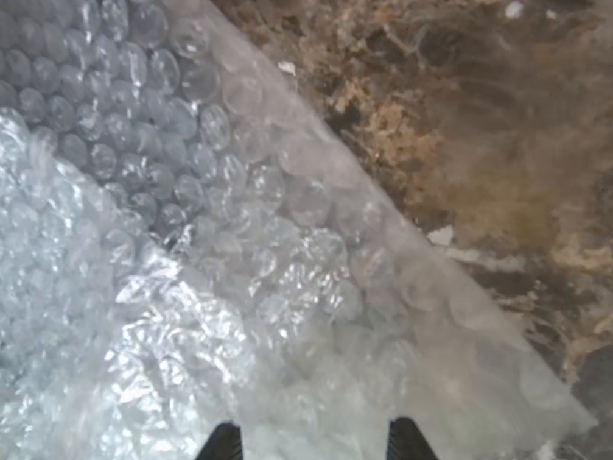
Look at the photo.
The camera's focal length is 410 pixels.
- I want to know the distance between the gripper fingertips and the bubble wrap bag at (103, 239). Use centimeters. Reply in plain English.
- The distance from the fingertips to the bubble wrap bag at (103, 239) is 8.4 cm.
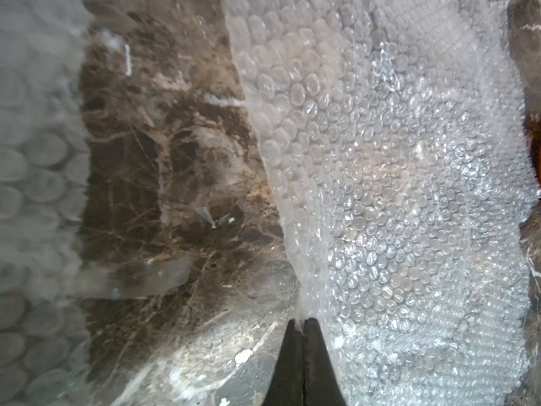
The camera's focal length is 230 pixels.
- I want to know the distance between the gripper fingertips and the bubble wrap at (383, 88). Use centimeters. Reply in plain English.
- The distance from the fingertips to the bubble wrap at (383, 88) is 15.0 cm.
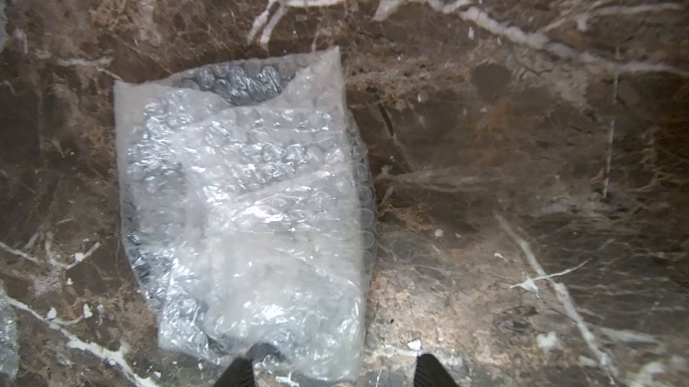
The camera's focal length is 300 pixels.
- I want to know the distance between the gripper fingertips and the bubble wrap bag at (246, 185). Use centimeters. Reply in plain English.
- The distance from the fingertips to the bubble wrap bag at (246, 185) is 9.1 cm.
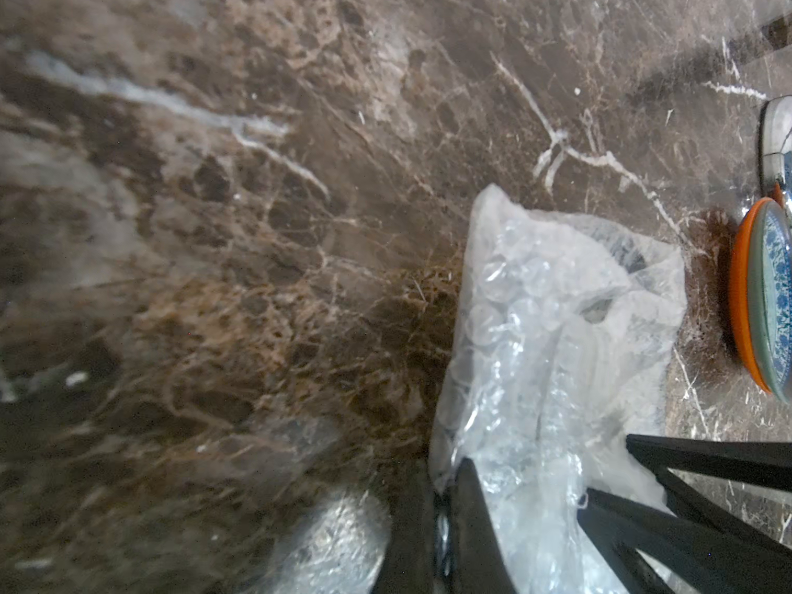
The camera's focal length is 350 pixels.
- I want to know the distance between the gripper fingertips and the orange plate at (739, 259). Use centimeters. Reply in plain English.
- The distance from the fingertips to the orange plate at (739, 259) is 28.1 cm.
